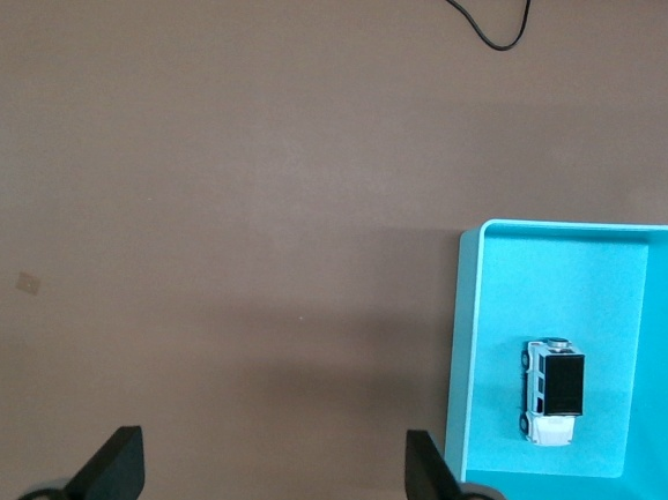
How far ahead, along the approach direction, is the white jeep toy from the gripper fingers?
1) 322 millimeters 2) 454 millimeters 3) 639 millimeters 4) 229 millimeters
Answer: 1) 322 millimeters
Align with the white jeep toy: left or right?
1) right 2) left
Answer: 1) right
